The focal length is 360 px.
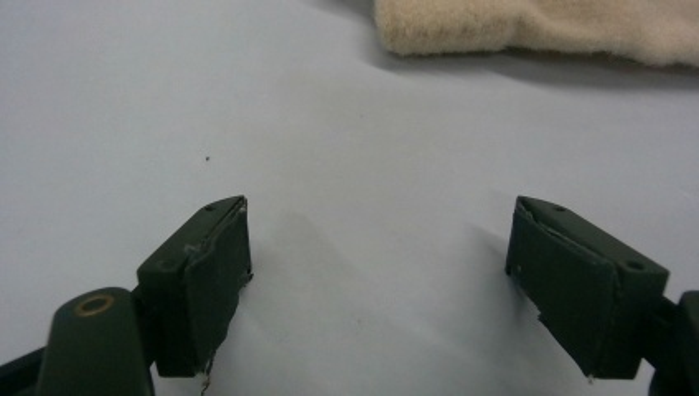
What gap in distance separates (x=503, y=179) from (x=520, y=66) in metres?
0.06

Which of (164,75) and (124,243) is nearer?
(124,243)

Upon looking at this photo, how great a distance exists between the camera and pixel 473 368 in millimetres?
93

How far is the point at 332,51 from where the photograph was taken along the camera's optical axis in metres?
0.15

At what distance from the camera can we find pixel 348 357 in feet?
0.31

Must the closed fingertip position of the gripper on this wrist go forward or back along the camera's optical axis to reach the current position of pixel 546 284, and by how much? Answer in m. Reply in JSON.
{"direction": "back", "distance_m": 0.037}

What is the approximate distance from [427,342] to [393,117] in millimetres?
78

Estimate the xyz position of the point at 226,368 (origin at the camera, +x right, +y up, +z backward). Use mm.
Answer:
(-32, -45, -93)

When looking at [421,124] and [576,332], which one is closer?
[576,332]

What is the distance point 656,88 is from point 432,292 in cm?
12.8

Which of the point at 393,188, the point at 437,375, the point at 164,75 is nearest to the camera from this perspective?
the point at 437,375

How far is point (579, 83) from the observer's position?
0.14m

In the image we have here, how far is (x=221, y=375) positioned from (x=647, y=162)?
153 millimetres

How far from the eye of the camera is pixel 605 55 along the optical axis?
0.15 m

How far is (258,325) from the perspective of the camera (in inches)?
3.87

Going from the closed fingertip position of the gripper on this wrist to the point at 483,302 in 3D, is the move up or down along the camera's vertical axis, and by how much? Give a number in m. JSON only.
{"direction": "down", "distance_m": 0.023}

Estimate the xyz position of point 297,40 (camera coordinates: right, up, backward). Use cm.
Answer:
(-2.2, 6.7, -15.3)

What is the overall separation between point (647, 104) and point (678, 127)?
13mm

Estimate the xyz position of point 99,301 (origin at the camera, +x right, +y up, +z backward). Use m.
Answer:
(-0.043, -0.018, -0.061)

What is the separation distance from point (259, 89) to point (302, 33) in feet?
0.12

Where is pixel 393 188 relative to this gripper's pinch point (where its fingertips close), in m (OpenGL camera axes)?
(0.006, 0.009, -0.006)

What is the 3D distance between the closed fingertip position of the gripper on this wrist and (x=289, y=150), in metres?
0.04

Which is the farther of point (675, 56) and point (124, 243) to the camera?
point (675, 56)

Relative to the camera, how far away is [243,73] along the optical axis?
144 mm

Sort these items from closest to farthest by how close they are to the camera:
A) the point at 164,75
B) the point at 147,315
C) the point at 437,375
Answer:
the point at 147,315
the point at 437,375
the point at 164,75

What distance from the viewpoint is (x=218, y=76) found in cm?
14.3

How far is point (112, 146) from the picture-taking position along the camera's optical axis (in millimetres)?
127
